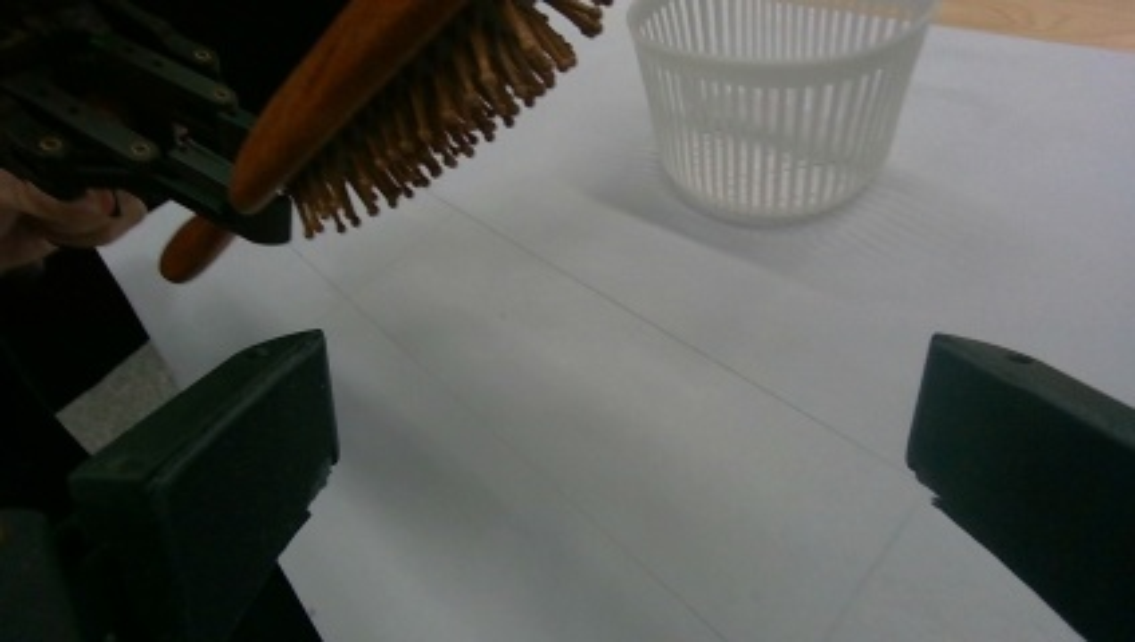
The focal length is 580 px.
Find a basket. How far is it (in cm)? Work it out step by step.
Position in the image: (780, 111)
Opposite edges: (651, 112), (898, 112)
Size in the image = 898 - 651 = 247 px
Actual size: about 11.7 cm
Distance from the camera = focal length * actual size / size in the image = 580 * 11.7 / 247 = 27.5 cm
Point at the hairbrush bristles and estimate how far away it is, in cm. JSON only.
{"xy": [443, 92], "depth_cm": 12.6}
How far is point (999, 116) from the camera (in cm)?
32.3
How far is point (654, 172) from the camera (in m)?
0.37
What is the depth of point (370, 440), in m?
0.29
